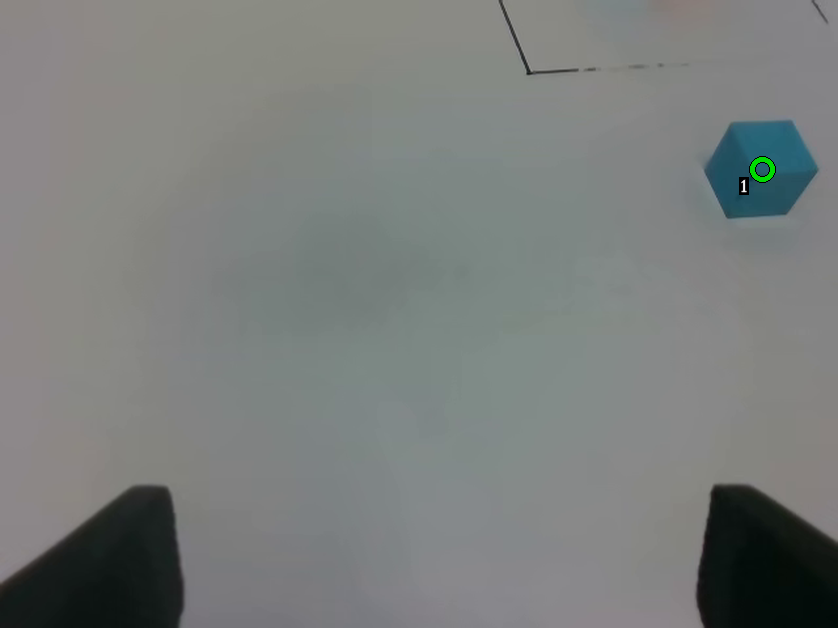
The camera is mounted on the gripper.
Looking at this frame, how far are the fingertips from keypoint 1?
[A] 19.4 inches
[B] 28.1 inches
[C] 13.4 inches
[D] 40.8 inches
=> C
